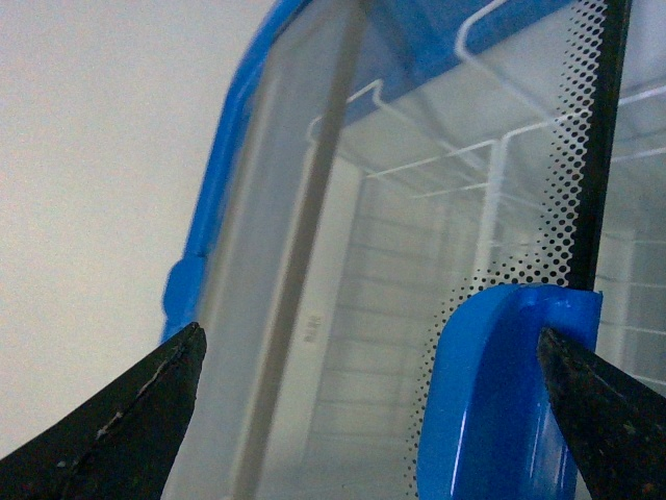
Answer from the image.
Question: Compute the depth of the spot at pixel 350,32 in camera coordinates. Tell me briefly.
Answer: 24.9 cm.

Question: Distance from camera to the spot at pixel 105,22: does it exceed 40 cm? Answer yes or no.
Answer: yes

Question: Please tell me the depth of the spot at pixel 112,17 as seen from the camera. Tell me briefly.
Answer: Close to 48.3 cm.

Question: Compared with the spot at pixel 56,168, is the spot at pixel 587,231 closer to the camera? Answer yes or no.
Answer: yes

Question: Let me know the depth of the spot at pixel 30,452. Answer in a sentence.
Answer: The spot at pixel 30,452 sits about 6.1 cm away.

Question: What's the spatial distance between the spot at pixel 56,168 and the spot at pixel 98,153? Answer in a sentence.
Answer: I'd say 4.6 cm.

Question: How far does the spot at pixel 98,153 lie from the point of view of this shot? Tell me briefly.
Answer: 47.8 cm from the camera.

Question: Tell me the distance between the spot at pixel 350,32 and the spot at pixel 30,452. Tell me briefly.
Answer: 25.5 cm

